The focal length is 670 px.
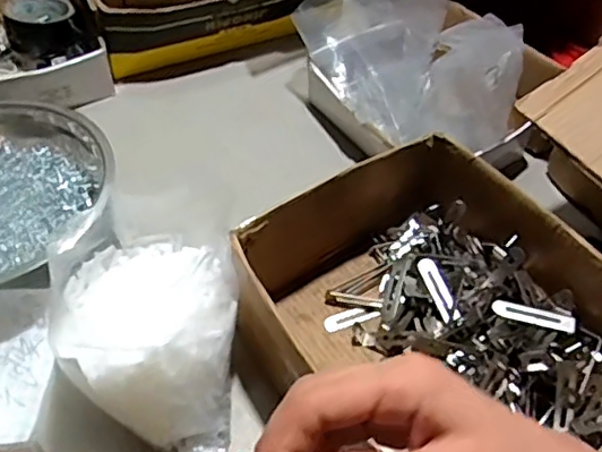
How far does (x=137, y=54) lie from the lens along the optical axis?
2.806 ft

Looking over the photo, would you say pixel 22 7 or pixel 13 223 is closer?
pixel 13 223

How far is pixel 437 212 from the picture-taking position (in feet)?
2.275

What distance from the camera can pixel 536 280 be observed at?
0.630 metres

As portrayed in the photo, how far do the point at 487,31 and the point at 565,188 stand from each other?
0.213 meters

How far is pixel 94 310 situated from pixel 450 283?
32.7 centimetres

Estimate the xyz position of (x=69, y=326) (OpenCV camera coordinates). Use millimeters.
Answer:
(-187, 81, 562)

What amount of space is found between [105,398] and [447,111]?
0.478 metres

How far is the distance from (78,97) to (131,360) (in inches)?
16.91

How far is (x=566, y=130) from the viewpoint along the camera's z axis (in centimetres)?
59.4

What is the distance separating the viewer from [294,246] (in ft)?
2.059

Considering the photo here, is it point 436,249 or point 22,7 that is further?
point 22,7

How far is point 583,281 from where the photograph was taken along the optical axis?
582mm

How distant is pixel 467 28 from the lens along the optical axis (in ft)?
2.332

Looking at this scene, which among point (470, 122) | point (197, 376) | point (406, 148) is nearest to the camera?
point (197, 376)

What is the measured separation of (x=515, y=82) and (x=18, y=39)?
0.619m

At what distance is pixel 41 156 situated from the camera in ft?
2.505

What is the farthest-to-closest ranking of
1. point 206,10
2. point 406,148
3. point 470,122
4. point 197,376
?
1. point 206,10
2. point 470,122
3. point 406,148
4. point 197,376

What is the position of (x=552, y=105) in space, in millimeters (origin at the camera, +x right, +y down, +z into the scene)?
(234, -112, 606)

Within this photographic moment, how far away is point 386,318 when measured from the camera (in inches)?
24.82

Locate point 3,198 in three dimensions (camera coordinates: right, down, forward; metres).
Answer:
(-0.314, -0.030, 0.727)

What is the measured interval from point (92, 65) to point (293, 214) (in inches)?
14.81
